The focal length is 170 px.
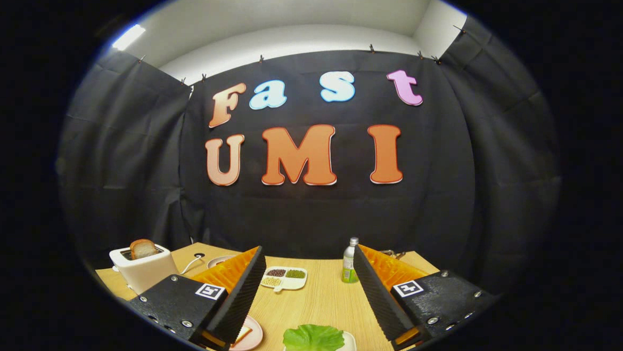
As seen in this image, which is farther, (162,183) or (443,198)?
(162,183)

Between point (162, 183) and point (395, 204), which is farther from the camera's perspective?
point (162, 183)

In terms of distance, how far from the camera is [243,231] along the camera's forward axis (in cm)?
89.3

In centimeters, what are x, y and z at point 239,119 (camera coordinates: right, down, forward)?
(-42.7, -37.9, 92.7)

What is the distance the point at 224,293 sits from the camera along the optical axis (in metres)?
0.06

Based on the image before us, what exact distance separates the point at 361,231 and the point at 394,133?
1.913ft

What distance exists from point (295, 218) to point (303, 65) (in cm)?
104.0

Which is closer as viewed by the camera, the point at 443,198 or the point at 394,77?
the point at 443,198

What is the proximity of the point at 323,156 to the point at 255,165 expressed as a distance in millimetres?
355

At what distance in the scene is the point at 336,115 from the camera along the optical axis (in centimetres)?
82.7

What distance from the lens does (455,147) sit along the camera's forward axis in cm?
73.5

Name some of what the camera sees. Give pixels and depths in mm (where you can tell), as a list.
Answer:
- white divided dish (285, 277): 498 mm
- pink plate (253, 336)
- small green bottle (351, 261)
- browned bread slice (143, 248)
- green lettuce leaf (313, 341)
- white cord (191, 262)

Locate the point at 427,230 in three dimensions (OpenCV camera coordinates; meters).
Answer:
(0.612, 0.329, 0.734)

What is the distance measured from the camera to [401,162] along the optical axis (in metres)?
0.78

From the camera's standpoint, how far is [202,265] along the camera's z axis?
1.699 feet

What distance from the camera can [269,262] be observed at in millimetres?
645

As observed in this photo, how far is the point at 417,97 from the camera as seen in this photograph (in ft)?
2.62

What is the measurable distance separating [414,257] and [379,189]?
0.40m
